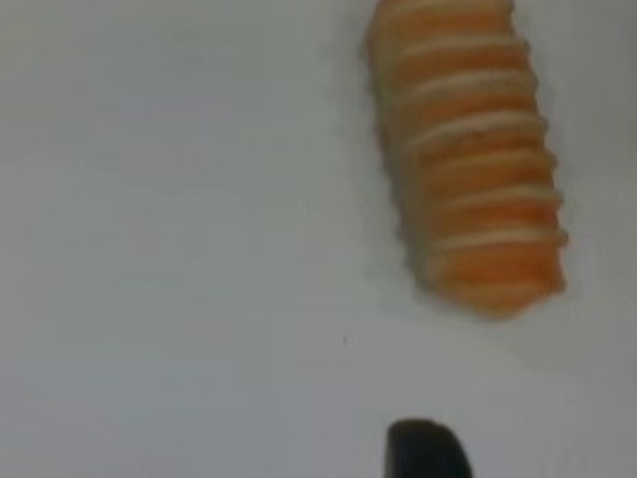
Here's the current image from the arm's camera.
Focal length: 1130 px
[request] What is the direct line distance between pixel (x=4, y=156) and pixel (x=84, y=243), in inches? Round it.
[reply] approximately 2 in
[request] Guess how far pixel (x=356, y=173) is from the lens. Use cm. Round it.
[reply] approximately 48 cm
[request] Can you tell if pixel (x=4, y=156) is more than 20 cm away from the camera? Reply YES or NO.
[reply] YES
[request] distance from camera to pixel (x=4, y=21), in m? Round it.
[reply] approximately 0.49 m
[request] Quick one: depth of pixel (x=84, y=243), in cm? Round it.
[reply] approximately 47 cm
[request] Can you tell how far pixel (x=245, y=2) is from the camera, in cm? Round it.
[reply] approximately 50 cm
